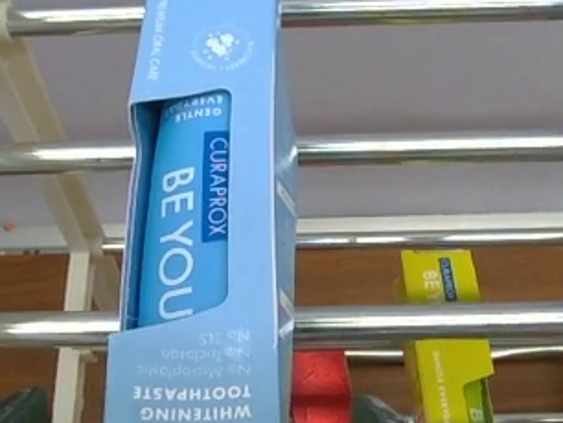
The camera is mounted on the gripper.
From where this photo was taken, how far away is the point at column 525, row 124? No need to be exact. Don't use digits.
Answer:
fifty-six centimetres
Which is nearer to the camera, would you say: the point at column 287, row 166 or the point at column 74, row 206?
Answer:
the point at column 287, row 166
What's the camera's distance to the point at column 76, row 221? No need to be exact. Don't use digits.
Answer:
thirty-five centimetres
Looking at this photo, is the point at column 471, row 273 farther from the camera than the point at column 365, row 339?
Answer:
yep
Tell me the distance from the viewpoint to the point at column 420, row 298. No need to be exact. Don't use digits.
Answer:
thirty-three centimetres
